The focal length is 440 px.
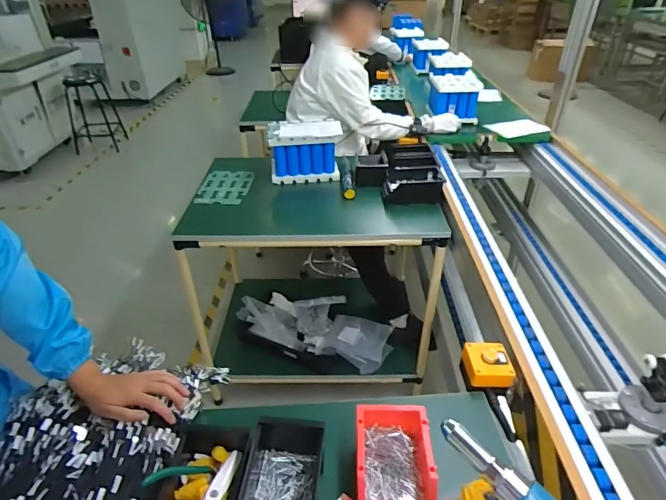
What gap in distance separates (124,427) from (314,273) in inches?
68.58

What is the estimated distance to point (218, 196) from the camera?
4.987 feet

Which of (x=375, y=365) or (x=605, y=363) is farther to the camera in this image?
(x=375, y=365)

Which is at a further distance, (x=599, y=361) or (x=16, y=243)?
(x=599, y=361)

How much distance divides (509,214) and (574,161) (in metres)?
0.525

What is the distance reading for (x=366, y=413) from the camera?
0.689 m

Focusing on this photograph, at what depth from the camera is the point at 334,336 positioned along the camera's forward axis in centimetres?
178.7

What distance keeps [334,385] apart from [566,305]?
947 mm

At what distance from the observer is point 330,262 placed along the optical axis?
2.453 metres

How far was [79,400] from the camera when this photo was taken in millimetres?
748

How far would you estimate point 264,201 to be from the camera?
62.24 inches

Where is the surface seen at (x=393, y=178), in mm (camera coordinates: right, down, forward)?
(212, -249, 1552)

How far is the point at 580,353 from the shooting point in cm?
149.9

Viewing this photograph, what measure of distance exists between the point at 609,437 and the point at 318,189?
1.128 metres

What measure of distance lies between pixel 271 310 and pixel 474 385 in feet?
3.786

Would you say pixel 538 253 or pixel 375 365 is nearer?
pixel 375 365

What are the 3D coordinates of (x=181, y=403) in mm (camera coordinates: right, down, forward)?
(-268, 272, 750)

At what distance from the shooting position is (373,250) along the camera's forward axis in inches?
73.56

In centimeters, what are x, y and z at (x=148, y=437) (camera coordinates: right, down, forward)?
(-30.1, 30.5, 68.6)

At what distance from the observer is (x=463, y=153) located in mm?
2096

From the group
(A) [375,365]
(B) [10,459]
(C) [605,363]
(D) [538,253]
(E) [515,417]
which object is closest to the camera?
(B) [10,459]

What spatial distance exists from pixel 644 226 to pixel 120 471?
1445 mm

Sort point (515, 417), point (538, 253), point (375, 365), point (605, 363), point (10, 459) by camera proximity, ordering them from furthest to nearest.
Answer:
point (538, 253) > point (375, 365) > point (605, 363) > point (515, 417) > point (10, 459)
